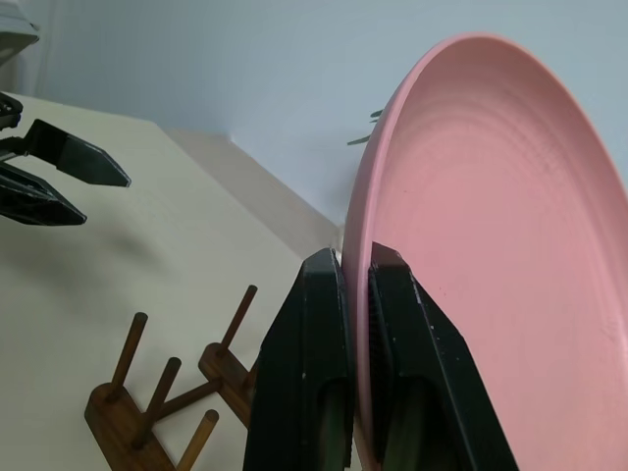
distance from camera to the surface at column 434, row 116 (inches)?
5.4
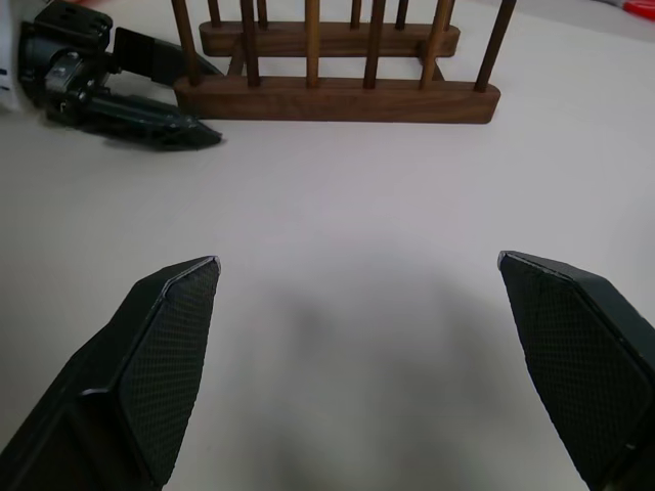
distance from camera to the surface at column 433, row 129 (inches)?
10.6
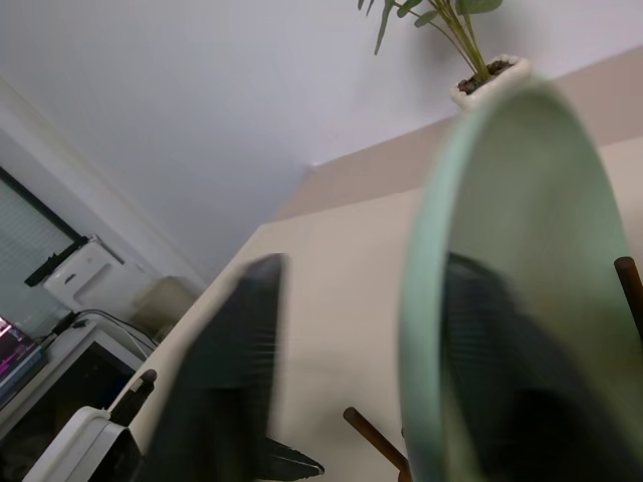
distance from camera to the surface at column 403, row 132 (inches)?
29.5
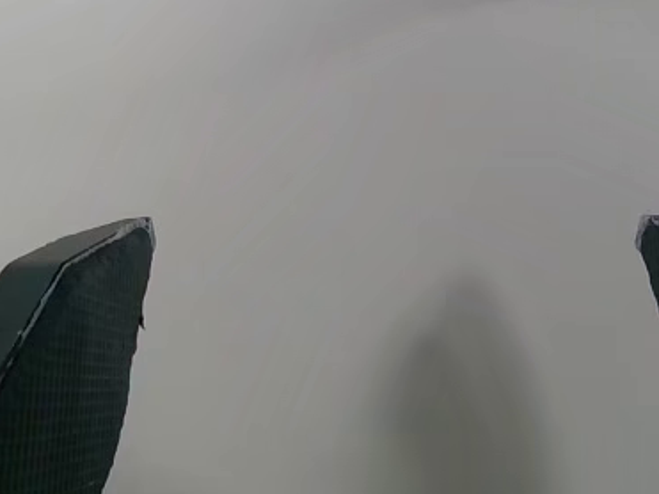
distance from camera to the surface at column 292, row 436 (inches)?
4.5
